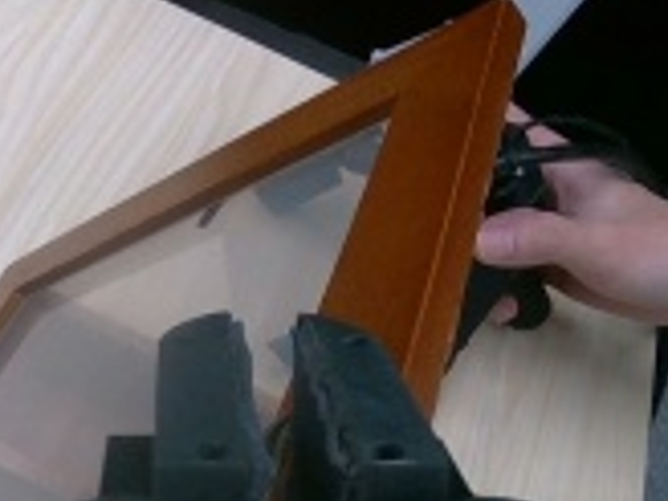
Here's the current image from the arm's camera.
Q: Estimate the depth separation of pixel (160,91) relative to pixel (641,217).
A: 9.5 cm
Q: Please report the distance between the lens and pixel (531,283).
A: 44.9 cm
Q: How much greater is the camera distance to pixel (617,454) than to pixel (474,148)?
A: 26.7 cm
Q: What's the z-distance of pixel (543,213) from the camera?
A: 36.7 cm
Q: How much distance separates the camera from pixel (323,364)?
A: 9.6 cm
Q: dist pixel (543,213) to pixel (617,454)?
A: 14.2 cm
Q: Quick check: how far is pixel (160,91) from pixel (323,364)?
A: 41.4 cm
